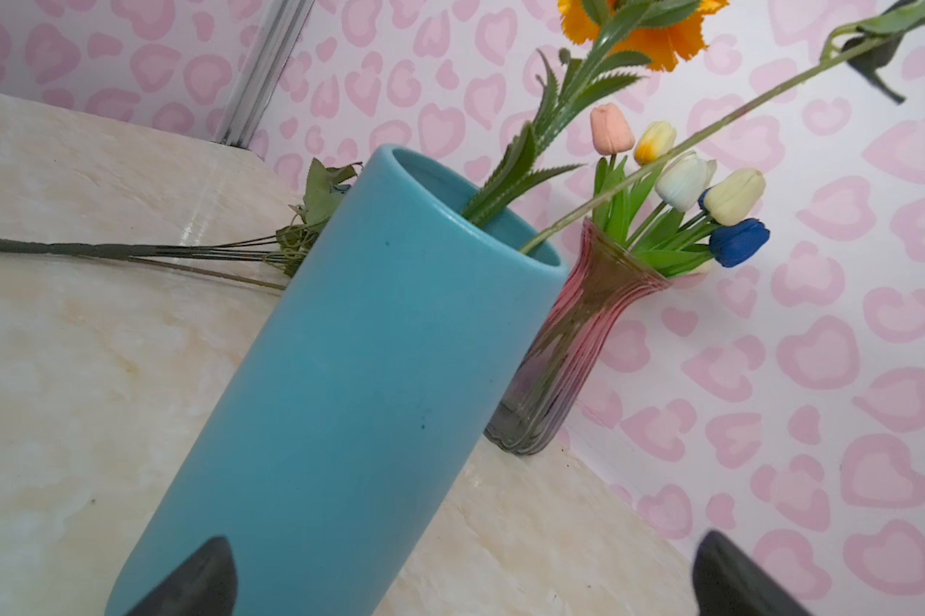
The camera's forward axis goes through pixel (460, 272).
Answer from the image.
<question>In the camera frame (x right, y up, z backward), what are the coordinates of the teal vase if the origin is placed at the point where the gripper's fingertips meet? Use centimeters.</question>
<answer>[-3.0, 1.6, -4.4]</answer>
